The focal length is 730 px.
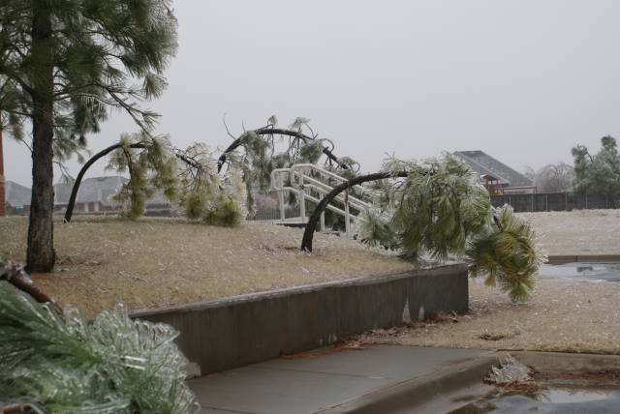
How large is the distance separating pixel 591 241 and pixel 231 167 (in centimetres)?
1756

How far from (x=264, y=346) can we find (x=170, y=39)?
3.10 m

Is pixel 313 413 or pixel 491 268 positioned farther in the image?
pixel 491 268

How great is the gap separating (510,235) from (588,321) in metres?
1.73

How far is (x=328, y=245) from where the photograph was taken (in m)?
10.8

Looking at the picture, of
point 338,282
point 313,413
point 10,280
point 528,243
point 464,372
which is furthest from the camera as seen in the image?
point 528,243

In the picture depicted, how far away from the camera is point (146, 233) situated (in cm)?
942

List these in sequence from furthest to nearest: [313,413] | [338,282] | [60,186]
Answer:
[60,186], [338,282], [313,413]

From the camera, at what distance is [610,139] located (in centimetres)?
4750

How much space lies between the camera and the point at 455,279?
9.88 m

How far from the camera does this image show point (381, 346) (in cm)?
760

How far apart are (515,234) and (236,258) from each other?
3.76 meters

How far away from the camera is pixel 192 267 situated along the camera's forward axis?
798 cm

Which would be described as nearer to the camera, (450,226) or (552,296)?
(450,226)

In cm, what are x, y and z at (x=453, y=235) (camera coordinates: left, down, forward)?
(-182, 36, 931)

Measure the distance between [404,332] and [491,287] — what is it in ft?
14.9

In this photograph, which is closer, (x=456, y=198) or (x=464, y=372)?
(x=464, y=372)

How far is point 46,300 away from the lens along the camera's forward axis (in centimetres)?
275

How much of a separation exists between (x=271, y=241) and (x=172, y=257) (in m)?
2.33

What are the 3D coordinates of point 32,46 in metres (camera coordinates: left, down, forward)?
(2.41, -1.39, 6.39)

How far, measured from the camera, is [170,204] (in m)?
11.0

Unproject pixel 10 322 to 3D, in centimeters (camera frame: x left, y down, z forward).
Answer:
(105, 40, 257)

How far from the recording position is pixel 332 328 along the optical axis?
25.8ft
